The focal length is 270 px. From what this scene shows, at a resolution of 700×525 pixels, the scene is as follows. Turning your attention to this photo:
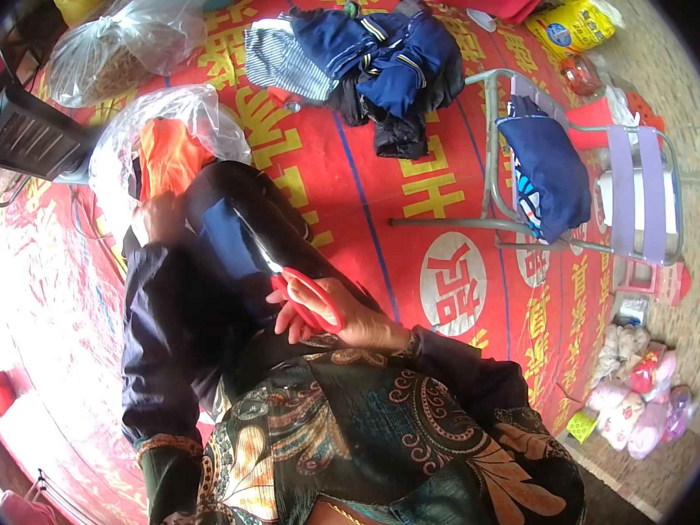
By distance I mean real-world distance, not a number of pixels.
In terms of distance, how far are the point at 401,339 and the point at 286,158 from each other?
0.67 m

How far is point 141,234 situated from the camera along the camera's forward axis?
0.957 feet

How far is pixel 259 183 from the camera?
0.38 m

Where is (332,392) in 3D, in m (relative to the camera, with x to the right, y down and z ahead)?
(-0.016, 0.124, 0.235)

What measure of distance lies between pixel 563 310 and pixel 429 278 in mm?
1160

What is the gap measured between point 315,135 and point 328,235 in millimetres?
331

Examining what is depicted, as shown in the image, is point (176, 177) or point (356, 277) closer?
point (176, 177)

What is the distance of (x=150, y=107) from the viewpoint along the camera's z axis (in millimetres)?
490

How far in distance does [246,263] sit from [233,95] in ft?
2.38

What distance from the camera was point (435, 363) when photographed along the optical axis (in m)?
0.30

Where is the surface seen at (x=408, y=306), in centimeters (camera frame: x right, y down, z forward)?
(20.5, 15.3, 92.2)

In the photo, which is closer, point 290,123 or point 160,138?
point 160,138

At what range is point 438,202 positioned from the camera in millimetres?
918

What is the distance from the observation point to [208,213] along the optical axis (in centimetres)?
30.0

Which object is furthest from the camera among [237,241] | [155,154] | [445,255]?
[445,255]

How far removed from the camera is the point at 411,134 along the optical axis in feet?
2.41

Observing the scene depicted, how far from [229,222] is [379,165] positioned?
0.65 m

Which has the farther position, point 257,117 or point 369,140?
point 369,140

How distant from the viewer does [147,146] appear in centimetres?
51.9

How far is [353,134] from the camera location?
813 millimetres

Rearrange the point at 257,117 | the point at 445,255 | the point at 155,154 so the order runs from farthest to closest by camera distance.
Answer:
1. the point at 445,255
2. the point at 257,117
3. the point at 155,154

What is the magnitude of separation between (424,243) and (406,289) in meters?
0.17

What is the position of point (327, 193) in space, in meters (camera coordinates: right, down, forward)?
(-0.069, -0.214, 0.808)
